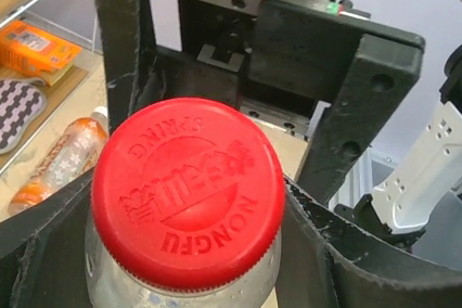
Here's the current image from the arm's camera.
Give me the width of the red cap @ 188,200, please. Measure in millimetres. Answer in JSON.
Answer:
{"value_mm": 43}
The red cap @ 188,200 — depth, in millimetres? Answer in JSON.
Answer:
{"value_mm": 94}
